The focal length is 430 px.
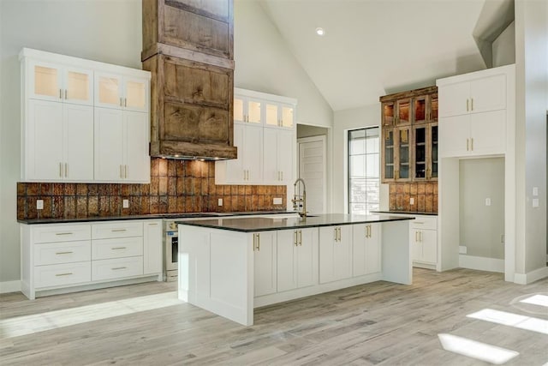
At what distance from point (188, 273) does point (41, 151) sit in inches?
91.2

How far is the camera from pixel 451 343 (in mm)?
3402

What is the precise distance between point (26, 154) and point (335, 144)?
5.72 meters

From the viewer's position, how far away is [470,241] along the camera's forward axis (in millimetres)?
6832

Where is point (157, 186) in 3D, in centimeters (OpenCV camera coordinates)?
(-172, 5, 643)

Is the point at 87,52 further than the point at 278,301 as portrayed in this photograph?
Yes

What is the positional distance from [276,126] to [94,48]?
3068 millimetres

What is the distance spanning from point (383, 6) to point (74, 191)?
508 cm

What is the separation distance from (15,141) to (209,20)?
304 cm

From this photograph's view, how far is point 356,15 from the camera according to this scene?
6.74 metres

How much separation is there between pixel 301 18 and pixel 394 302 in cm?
494

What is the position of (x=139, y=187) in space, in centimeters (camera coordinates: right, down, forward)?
(-193, 6, 623)

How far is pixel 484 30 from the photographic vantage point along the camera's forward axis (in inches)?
246

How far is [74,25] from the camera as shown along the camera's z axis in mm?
5684

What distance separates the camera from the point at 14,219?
5246mm

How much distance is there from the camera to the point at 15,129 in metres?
5.27

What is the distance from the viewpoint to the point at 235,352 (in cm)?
319

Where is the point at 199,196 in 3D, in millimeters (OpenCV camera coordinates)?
(-1194, 218, 6895)

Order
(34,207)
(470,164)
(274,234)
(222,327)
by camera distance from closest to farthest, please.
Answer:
(222,327)
(274,234)
(34,207)
(470,164)

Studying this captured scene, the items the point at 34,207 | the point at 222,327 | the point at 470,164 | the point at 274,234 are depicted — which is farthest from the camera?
the point at 470,164

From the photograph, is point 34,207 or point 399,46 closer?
point 34,207

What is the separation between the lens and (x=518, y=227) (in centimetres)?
570

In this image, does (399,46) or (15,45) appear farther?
(399,46)
